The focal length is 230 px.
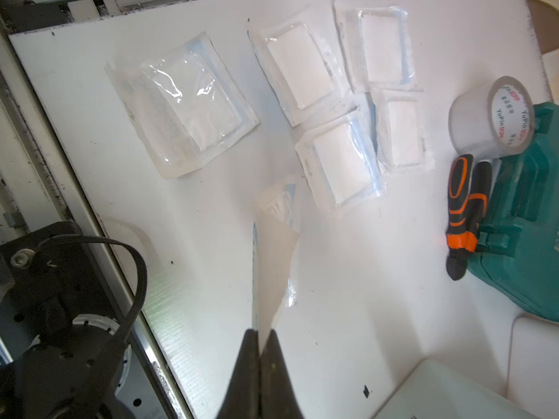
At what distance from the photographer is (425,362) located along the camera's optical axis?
31.3 centimetres

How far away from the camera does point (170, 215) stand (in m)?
0.21

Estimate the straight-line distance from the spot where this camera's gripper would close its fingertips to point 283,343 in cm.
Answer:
17.5

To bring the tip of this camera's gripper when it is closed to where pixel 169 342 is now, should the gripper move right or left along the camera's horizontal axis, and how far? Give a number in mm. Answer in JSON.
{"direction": "left", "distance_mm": 92}

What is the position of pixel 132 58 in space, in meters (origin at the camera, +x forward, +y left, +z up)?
(0.201, 0.134, 0.129)

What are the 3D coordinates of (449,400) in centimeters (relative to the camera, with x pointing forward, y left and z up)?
(26.7, -18.1, -19.2)

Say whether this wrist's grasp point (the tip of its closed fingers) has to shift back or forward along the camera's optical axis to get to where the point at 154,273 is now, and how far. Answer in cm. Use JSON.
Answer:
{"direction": "forward", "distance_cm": 10.8}

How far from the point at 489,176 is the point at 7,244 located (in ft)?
1.73

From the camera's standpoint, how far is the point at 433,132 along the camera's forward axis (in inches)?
13.37

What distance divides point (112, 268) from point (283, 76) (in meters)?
0.24

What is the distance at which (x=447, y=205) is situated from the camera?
346 millimetres

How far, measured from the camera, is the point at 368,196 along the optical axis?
295mm

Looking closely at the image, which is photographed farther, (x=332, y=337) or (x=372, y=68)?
(x=372, y=68)

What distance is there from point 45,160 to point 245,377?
0.22 m

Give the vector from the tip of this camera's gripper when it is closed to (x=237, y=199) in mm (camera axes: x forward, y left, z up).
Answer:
(139, 36, 60)

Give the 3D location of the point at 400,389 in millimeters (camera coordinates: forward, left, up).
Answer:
(301, -147, -208)

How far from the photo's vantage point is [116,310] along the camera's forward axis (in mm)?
183

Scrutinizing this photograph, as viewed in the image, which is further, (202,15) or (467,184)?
(467,184)

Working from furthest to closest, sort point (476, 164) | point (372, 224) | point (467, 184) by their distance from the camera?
point (476, 164)
point (467, 184)
point (372, 224)

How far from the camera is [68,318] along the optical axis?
16.4cm

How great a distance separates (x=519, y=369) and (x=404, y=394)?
0.703 ft

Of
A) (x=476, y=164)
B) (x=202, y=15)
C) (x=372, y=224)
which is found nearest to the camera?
(x=202, y=15)

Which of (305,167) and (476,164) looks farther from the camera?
(476,164)

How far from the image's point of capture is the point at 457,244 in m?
0.33

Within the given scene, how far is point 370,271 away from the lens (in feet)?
0.96

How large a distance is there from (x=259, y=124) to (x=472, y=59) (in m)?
0.36

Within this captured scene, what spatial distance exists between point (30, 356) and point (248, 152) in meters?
0.22
